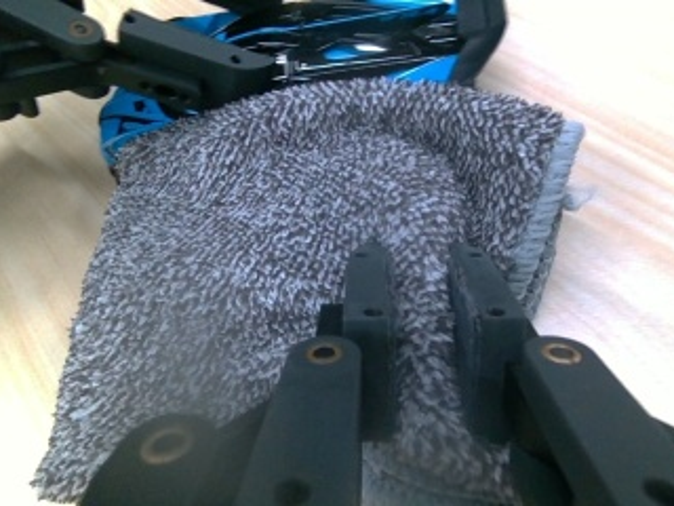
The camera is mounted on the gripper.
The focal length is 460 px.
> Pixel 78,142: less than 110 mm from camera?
No
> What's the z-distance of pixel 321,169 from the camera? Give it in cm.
Roughly 10.4 cm
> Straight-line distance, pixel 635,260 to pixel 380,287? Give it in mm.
Roughly 85 mm
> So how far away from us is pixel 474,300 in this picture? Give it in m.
Roughly 0.071 m
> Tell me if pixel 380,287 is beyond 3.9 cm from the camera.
Yes
